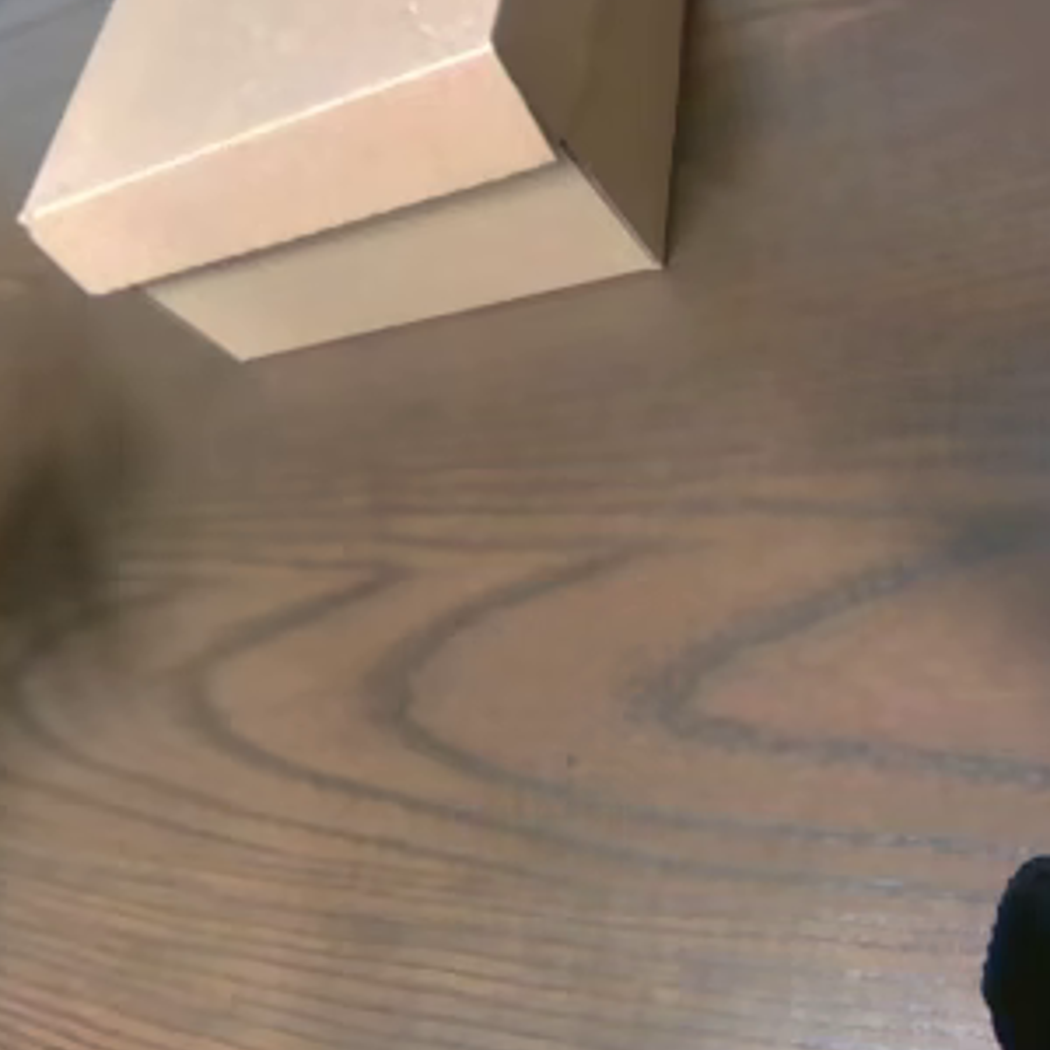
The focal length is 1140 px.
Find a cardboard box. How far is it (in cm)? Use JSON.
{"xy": [358, 155], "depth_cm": 32.4}
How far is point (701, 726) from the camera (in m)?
0.308
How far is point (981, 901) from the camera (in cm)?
25.6
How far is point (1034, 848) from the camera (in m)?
0.253
